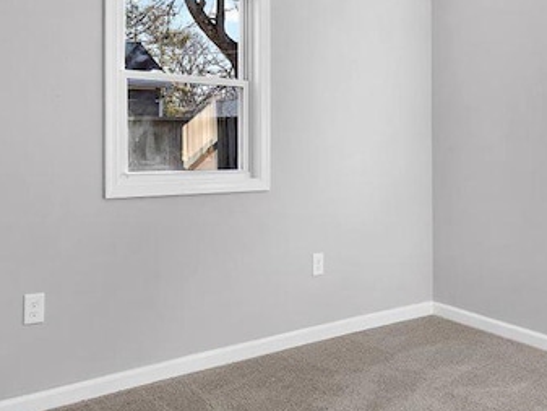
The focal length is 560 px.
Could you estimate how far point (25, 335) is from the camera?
2367mm

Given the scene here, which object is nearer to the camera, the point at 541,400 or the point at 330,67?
the point at 541,400

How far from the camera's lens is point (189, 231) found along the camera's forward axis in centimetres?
280

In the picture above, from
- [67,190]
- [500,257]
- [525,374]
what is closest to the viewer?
[67,190]

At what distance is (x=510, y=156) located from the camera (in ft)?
11.1

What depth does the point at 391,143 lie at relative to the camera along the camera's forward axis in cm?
364

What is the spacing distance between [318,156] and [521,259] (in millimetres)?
1325

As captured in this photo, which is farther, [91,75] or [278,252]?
[278,252]

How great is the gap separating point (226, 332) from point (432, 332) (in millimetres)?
1340

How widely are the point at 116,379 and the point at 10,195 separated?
98cm

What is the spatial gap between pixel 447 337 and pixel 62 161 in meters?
2.43

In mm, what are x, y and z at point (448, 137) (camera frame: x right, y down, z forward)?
(1151, -459, 3718)

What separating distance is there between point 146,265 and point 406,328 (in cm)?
176

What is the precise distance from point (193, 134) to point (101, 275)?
0.87 metres

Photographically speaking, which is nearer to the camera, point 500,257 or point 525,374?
point 525,374

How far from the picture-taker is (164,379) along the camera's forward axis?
109 inches

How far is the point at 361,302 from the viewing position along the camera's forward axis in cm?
357

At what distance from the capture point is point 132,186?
261cm

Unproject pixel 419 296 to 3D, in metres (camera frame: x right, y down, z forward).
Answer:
(0.97, 0.60, 3.86)

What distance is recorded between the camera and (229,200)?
2934 mm

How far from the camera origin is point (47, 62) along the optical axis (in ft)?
7.59

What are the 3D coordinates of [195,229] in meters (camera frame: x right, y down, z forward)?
(-0.40, 0.12, 2.82)

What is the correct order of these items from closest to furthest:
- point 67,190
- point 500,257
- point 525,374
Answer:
1. point 67,190
2. point 525,374
3. point 500,257
